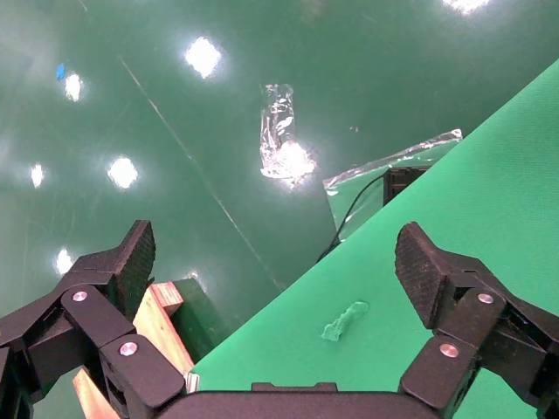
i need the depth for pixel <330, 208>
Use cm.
I'd say 31.7 centimeters.
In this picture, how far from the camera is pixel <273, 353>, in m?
0.335 meters or so.
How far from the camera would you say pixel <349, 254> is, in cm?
The camera is 30.2 centimeters from pixel <349, 254>.
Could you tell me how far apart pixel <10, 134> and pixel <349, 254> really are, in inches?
Straight line: 24.2 inches.
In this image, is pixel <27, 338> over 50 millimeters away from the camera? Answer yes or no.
yes
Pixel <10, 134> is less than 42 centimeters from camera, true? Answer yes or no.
no
